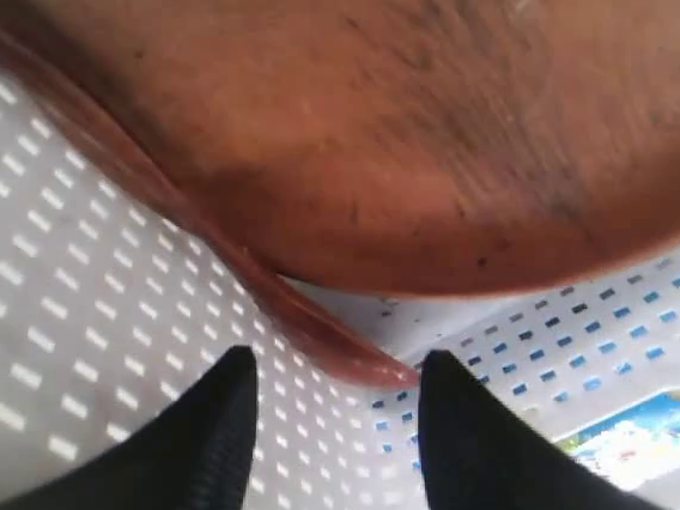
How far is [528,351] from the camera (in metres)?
0.22

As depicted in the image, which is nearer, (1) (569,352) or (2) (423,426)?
(2) (423,426)

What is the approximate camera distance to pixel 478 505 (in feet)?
0.27

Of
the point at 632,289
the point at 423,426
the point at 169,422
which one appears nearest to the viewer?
the point at 169,422

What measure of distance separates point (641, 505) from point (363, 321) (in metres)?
0.14

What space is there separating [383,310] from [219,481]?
11.6 centimetres

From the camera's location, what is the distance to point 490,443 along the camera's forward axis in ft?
0.27

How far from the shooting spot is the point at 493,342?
214mm

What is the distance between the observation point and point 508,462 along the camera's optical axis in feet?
0.25

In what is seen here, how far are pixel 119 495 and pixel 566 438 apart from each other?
0.22 meters

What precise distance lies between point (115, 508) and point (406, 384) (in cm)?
16.6

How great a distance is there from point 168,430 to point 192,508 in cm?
1.5

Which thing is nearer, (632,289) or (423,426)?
(423,426)

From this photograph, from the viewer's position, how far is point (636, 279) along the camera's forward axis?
0.667 ft

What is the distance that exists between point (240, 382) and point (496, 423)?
1.62 inches

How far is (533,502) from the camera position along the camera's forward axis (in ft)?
0.22

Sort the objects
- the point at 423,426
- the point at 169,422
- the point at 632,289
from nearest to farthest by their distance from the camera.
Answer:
the point at 169,422 → the point at 423,426 → the point at 632,289

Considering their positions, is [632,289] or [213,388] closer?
[213,388]

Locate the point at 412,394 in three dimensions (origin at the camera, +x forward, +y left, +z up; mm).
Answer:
(223, -27, -52)

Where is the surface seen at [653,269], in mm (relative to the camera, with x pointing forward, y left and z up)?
(202, -104, -5)

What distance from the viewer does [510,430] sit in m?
0.09

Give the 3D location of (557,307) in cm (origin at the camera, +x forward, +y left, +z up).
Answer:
(20.6, -7.5, -1.8)

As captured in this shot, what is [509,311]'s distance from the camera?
8.11 inches
